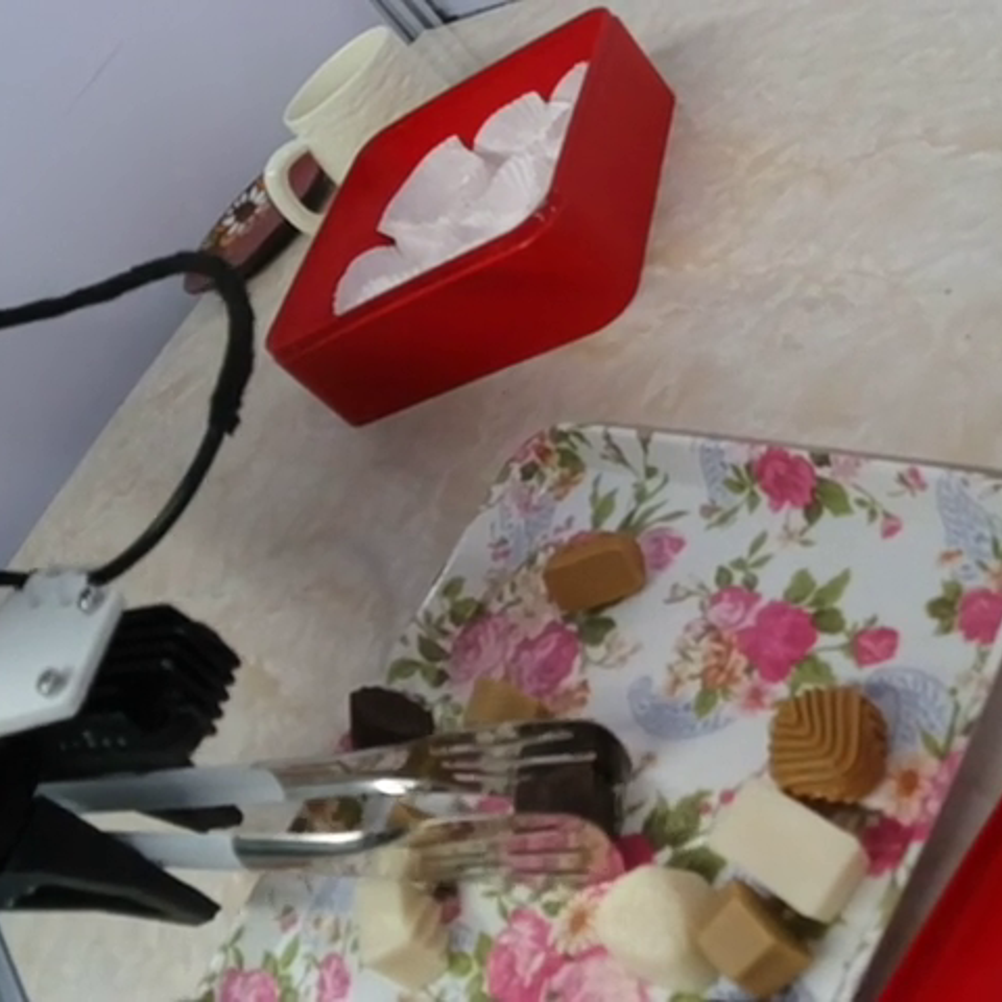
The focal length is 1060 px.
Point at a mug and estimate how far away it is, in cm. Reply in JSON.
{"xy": [370, 84], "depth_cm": 61.1}
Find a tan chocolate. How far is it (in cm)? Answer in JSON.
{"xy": [595, 573], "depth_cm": 33.5}
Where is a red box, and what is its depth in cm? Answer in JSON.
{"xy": [541, 287], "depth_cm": 43.1}
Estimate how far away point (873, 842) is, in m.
0.25
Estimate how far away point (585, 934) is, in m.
0.28
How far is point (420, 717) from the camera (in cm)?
35.9
